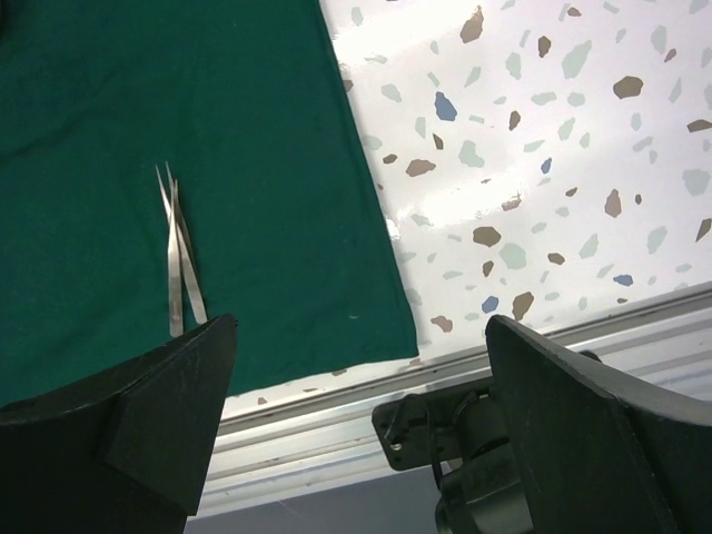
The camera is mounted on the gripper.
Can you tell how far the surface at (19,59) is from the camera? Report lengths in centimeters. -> roughly 29.9 cm
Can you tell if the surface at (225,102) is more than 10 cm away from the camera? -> yes
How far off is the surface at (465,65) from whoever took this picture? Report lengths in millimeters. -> roughly 293 mm
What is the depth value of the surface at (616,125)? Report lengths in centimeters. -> roughly 30.2 cm
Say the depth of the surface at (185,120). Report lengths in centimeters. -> roughly 31.0 cm
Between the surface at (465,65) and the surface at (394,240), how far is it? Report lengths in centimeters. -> roughly 13.2 cm
